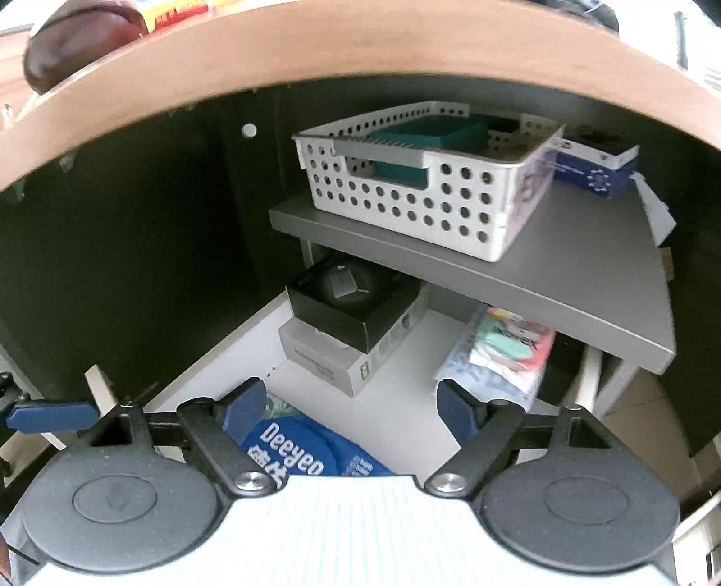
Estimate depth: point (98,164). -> approximately 395mm
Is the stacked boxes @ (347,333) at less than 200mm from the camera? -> nope
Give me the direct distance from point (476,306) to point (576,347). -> approximately 130mm
